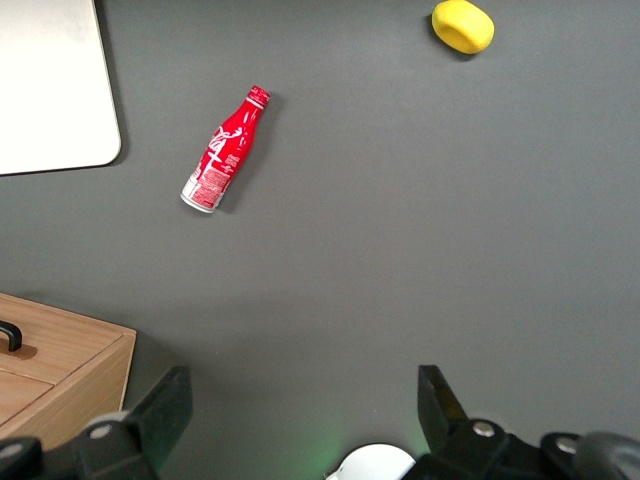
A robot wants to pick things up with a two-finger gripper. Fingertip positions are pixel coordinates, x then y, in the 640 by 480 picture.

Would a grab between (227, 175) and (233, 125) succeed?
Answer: No

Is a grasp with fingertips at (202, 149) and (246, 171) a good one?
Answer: Yes

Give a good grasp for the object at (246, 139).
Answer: [[209, 136], [251, 164]]

